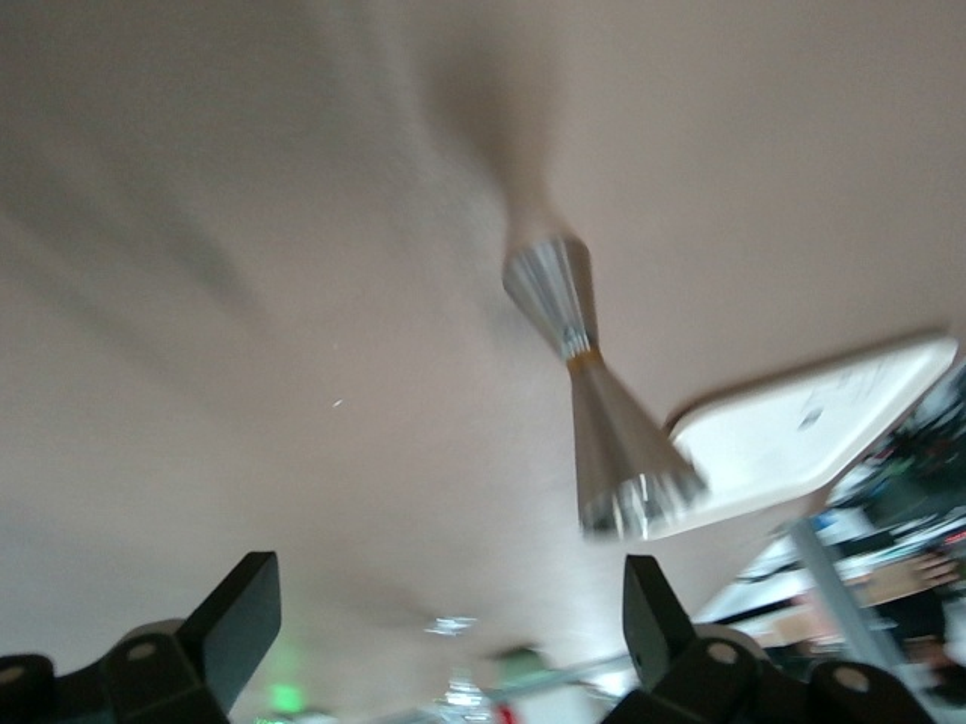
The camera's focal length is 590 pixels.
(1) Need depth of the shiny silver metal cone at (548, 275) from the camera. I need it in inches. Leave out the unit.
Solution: 10.0
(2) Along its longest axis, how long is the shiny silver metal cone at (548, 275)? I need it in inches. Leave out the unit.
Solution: 1.9
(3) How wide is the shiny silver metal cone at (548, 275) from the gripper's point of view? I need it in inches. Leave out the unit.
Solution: 1.3
